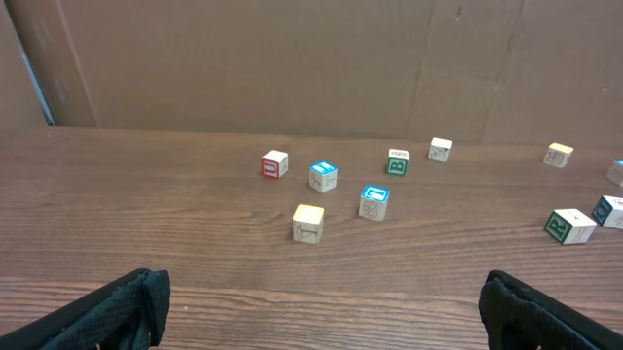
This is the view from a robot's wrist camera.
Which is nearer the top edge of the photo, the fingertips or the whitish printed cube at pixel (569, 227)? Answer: The whitish printed cube at pixel (569, 227).
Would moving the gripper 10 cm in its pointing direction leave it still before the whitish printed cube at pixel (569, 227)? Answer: Yep.
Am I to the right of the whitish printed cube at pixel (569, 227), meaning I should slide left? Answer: Nope.
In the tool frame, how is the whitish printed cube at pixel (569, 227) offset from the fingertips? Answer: 29.5 cm right; 13.8 cm down; 22.5 cm forward.
